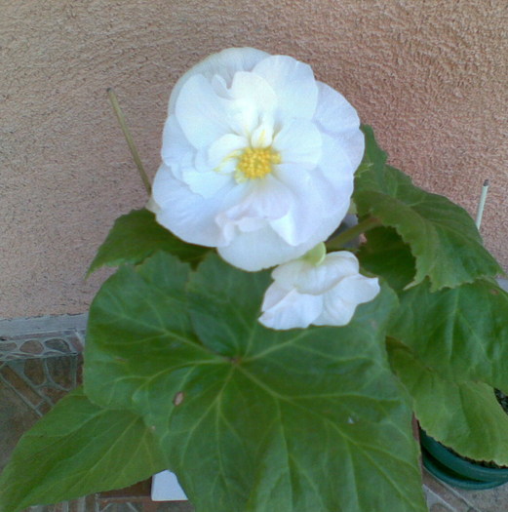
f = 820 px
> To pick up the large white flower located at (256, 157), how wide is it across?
11.1 centimetres
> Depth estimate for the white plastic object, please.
72.8 centimetres
